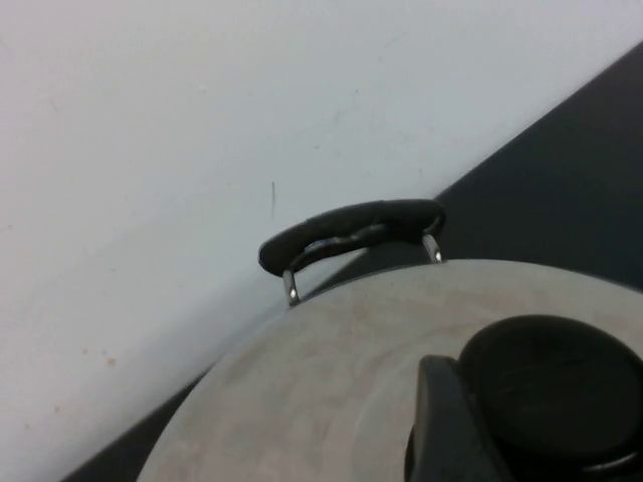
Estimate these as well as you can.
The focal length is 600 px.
Estimate the real-world distance between the point at (469,456) and the point at (451,404). I need it in millimetres.
Answer: 14 mm
What's the depth to the point at (430,372)? I need it in millimetres.
Answer: 104 mm
Report the depth value at the point at (469,456). I need it in millimetres.
Answer: 76 mm
Tell me the distance between the camera and the point at (461,439). I need it in millimetres.
Answer: 80 mm
How far away does the point at (451,404) sit from the point where this was shot? I need it in millimetres.
Answer: 90 mm
Measure the point at (461,439) to the point at (430,372), straight line. I need it in millimetres.
Answer: 24 mm
